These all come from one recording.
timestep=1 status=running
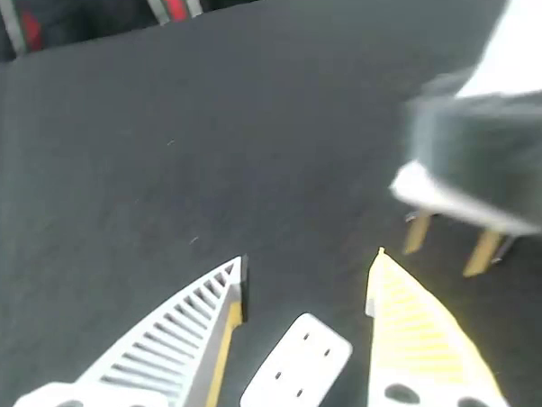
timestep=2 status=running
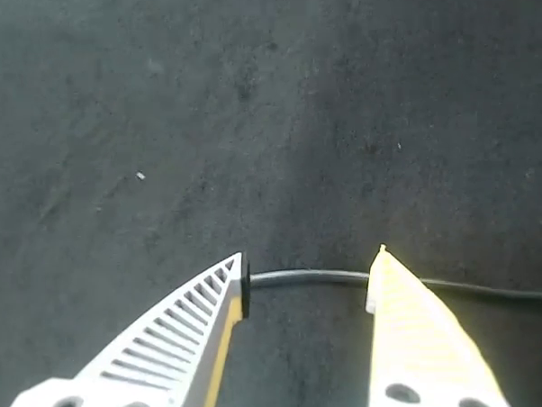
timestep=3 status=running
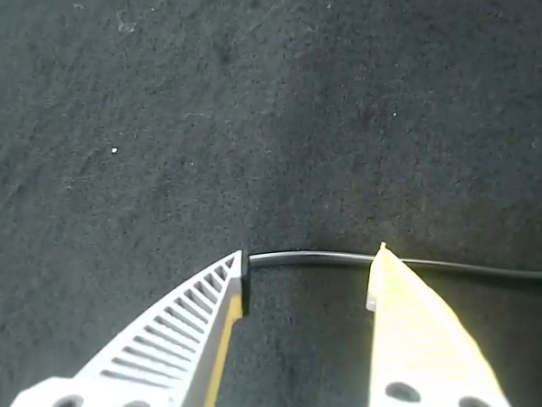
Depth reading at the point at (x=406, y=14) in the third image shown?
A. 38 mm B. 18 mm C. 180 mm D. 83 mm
C
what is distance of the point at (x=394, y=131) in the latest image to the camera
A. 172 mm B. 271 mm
A
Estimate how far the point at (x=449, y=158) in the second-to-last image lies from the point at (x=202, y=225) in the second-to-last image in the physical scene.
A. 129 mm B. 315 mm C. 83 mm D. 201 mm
A
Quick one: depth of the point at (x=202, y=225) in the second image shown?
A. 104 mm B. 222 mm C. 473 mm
B
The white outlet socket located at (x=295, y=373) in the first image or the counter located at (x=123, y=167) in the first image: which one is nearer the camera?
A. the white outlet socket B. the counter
A
